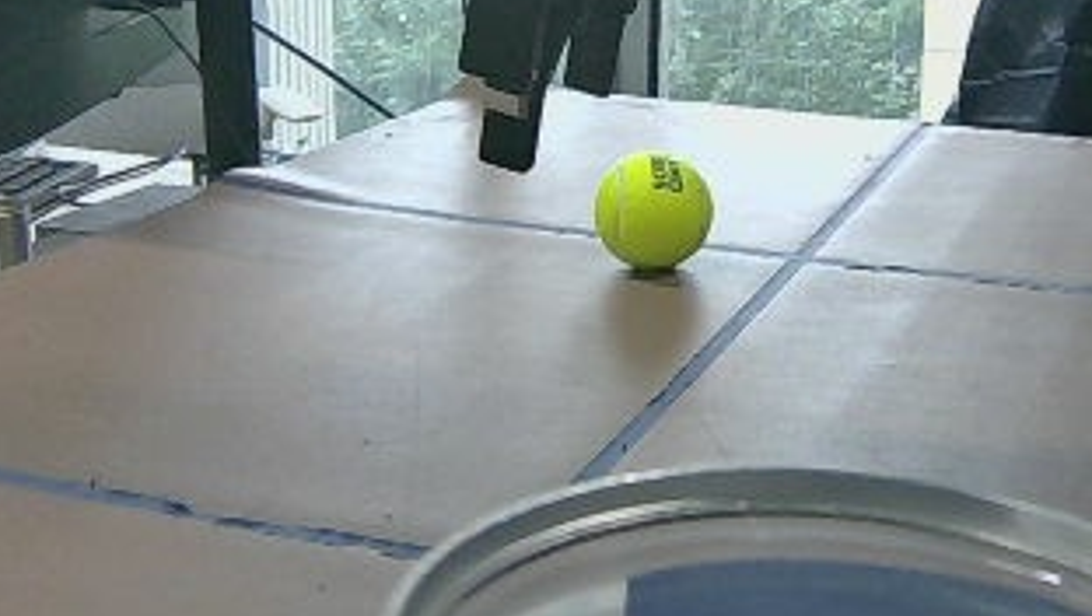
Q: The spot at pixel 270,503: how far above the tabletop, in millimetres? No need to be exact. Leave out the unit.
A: 0
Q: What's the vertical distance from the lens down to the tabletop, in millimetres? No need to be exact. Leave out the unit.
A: 283
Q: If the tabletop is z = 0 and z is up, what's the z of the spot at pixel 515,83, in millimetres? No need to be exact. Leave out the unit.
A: 160
